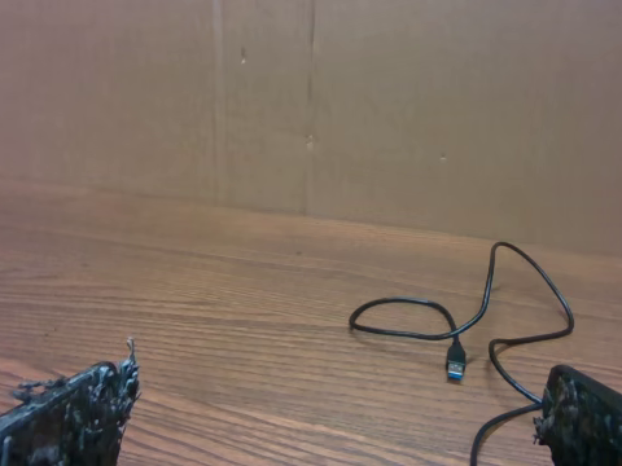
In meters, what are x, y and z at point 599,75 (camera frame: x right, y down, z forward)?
(0.354, -0.194, 0.487)

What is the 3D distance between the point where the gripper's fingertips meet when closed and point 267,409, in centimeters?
24.9

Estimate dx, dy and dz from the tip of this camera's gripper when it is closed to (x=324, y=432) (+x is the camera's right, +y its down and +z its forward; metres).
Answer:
(0.004, 0.109, 0.207)

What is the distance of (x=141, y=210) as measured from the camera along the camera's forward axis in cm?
66.4

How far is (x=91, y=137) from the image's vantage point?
0.71 m

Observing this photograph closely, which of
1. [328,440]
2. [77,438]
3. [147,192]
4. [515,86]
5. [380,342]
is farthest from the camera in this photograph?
[147,192]

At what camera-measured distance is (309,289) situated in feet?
1.55

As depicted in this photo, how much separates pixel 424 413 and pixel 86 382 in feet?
0.95

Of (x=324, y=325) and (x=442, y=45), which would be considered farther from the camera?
(x=442, y=45)

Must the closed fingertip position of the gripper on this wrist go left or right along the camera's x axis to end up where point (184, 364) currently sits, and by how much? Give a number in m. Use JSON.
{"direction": "left", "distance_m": 0.112}

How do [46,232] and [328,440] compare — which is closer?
[328,440]

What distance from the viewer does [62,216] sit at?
25.07 inches

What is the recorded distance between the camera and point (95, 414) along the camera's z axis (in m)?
0.09

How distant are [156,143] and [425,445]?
0.59 metres

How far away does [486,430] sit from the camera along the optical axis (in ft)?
0.98

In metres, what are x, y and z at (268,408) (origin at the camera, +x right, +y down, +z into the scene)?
(-0.031, 0.133, 0.321)

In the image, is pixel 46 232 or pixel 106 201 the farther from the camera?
pixel 106 201

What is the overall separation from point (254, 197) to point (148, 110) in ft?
0.69

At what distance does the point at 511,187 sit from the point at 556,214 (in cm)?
7.4

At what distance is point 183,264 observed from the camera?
1.693ft

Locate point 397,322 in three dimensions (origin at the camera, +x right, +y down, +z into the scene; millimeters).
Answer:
(87, 90, 416)

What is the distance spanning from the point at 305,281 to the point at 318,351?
120 mm

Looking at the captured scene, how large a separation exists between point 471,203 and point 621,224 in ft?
0.66

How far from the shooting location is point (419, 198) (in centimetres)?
60.6

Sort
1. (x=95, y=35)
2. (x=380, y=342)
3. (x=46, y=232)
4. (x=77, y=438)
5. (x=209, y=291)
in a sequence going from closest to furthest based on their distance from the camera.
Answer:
(x=77, y=438), (x=380, y=342), (x=209, y=291), (x=46, y=232), (x=95, y=35)

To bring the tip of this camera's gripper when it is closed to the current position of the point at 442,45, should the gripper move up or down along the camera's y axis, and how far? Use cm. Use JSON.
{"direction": "up", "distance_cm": 27.4}

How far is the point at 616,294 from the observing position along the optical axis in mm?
466
